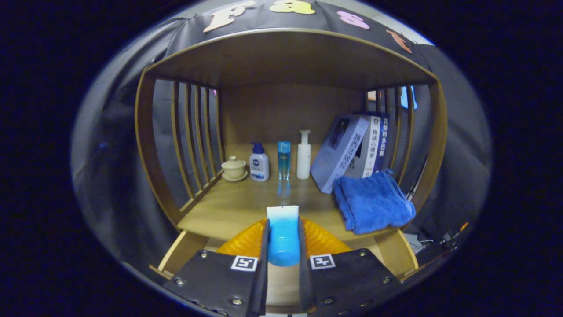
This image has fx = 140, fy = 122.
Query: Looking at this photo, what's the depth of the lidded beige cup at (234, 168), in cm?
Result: I'd say 44.1 cm.
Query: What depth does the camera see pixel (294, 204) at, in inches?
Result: Its depth is about 13.9 in.
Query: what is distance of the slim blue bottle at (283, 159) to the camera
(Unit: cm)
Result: The camera is 45.6 cm from the slim blue bottle at (283, 159).
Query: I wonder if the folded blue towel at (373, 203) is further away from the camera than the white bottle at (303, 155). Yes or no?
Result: No.
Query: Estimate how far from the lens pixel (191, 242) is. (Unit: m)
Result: Depth: 0.247 m.
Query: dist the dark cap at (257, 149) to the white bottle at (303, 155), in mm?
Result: Looks like 147 mm.
